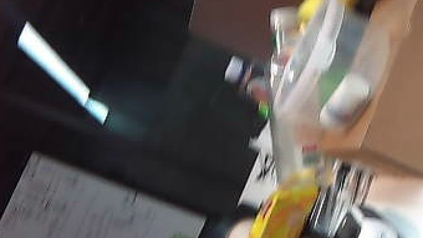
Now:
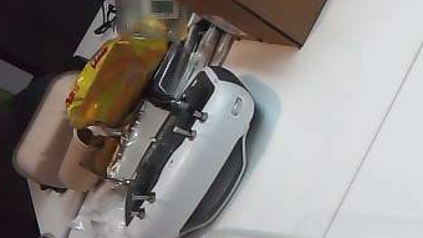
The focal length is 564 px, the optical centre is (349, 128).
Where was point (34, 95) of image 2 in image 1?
out of view
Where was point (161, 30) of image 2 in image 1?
[311, 177]
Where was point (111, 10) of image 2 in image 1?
[268, 159]
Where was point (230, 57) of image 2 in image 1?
[371, 193]
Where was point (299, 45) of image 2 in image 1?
out of view
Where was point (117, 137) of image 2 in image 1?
out of view
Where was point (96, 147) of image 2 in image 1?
out of view
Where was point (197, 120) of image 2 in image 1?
out of view
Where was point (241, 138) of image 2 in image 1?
out of view
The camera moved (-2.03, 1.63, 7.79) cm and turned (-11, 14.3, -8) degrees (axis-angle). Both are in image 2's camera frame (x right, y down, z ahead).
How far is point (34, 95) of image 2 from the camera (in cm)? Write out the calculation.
Same point in image 1: out of view, so can't triangulate
Depth by eye ≈ 118.0 cm
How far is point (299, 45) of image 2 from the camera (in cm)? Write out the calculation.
Same point in image 1: out of view, so can't triangulate
Depth by eye ≈ 55.0 cm
